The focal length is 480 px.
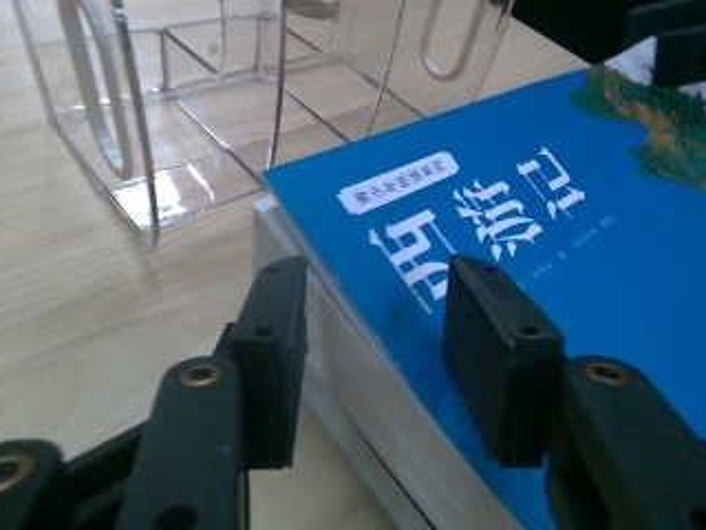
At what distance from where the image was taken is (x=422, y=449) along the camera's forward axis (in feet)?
0.33

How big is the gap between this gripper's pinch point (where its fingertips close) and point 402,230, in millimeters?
18

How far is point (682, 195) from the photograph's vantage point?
0.19m

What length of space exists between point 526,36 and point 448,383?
1.852ft

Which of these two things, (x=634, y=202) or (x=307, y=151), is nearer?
(x=634, y=202)

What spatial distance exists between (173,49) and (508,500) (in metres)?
0.38

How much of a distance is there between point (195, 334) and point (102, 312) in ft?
0.14

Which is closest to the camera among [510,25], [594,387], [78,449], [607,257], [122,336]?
[594,387]

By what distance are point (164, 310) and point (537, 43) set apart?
20.40 inches

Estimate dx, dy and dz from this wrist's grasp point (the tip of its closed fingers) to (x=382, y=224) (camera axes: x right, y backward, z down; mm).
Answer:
(3, -1, -17)

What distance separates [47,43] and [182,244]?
11.3 centimetres

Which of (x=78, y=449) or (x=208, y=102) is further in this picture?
(x=208, y=102)

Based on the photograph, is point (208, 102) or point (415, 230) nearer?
point (415, 230)

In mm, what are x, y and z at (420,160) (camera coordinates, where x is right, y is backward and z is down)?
(19, -140, -30)

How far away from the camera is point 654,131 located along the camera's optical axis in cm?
21.1

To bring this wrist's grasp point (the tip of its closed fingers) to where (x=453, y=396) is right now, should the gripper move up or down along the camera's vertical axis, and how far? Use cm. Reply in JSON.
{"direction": "down", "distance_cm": 1.9}

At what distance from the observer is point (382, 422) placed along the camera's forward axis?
0.11 meters

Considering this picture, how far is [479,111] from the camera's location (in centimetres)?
17.4

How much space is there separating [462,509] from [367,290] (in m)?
0.05

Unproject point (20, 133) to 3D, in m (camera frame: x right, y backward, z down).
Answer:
(-0.192, -0.266, -0.076)

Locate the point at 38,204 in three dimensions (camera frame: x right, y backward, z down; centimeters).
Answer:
(-16.2, -23.7, -3.1)

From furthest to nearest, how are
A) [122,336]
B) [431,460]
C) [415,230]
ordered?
1. [122,336]
2. [415,230]
3. [431,460]

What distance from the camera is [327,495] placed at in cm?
18.5

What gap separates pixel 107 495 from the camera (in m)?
0.06

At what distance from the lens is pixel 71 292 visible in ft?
0.69

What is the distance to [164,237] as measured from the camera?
24.4cm

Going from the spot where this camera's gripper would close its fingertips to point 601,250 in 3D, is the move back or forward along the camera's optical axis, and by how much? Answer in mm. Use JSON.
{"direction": "forward", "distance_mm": 39}
